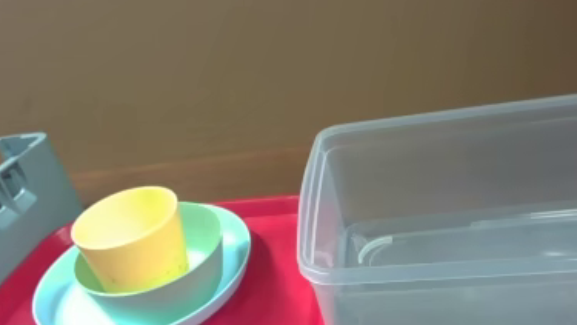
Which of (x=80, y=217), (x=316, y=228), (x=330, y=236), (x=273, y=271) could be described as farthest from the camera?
(x=273, y=271)

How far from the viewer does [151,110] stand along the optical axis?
64.5 cm

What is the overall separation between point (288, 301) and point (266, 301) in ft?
0.056

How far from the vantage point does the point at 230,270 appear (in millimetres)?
391

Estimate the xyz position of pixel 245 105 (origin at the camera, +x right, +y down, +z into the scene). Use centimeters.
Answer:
(-5.4, -7.1, 62.7)

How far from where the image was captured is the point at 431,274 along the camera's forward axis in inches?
9.01

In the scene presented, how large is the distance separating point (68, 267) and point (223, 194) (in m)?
0.179

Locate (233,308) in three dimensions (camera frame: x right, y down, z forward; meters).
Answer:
(-0.042, 0.111, 0.377)

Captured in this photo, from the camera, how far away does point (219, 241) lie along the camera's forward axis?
378mm

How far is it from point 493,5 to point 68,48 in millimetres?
503

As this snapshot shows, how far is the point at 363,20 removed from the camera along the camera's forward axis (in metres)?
0.566

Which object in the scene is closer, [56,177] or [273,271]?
[273,271]

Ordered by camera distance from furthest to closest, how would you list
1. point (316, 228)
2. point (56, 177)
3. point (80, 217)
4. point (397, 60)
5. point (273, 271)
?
point (397, 60) → point (56, 177) → point (273, 271) → point (80, 217) → point (316, 228)

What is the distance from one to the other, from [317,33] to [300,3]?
0.124 feet

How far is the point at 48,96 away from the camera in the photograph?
2.140ft

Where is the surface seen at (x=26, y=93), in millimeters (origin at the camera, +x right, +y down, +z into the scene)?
(-347, -92, 654)

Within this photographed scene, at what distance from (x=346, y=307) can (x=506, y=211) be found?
222 millimetres

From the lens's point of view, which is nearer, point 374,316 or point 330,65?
point 374,316

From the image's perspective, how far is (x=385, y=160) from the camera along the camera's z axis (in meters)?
0.398

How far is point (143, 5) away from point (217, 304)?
384 millimetres

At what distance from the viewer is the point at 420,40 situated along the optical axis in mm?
570

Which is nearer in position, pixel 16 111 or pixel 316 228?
pixel 316 228

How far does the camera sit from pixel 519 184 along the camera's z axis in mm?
397
